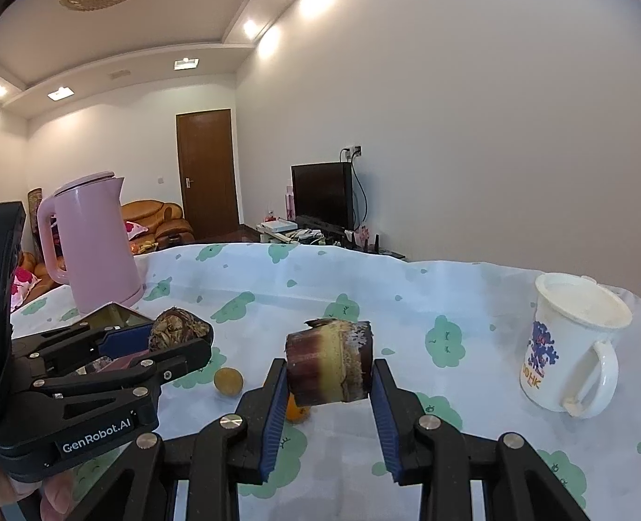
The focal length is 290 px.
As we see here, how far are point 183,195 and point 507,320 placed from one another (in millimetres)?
4473

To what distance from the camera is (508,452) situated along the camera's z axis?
51mm

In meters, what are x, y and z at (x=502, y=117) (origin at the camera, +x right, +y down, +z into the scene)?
(0.743, -0.623, 0.912)

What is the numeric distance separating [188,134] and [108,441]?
4641 mm

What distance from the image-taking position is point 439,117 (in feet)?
3.916

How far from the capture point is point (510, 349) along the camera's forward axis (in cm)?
24.2

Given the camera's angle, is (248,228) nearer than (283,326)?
No

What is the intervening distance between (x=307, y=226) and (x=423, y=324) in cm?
200.5

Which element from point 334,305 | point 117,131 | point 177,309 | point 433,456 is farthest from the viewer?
point 117,131

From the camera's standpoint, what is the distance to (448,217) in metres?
1.290

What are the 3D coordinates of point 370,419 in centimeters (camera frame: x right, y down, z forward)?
(3.8, 11.8, 18.9)

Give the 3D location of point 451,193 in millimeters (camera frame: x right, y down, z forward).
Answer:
(616, -330, 1244)

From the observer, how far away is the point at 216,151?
4.049 metres

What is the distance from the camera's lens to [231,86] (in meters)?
3.874

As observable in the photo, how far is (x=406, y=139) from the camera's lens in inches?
55.66

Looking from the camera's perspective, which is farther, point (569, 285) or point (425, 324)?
point (425, 324)

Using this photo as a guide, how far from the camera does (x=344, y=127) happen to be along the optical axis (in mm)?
1844

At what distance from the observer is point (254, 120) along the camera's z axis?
3291mm

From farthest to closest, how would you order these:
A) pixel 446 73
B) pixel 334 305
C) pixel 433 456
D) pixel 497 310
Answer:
pixel 446 73, pixel 334 305, pixel 497 310, pixel 433 456

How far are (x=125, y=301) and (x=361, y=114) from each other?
173.0 centimetres

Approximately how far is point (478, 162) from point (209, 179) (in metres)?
3.951

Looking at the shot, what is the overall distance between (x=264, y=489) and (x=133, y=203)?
4212 mm

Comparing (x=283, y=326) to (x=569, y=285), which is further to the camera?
(x=283, y=326)
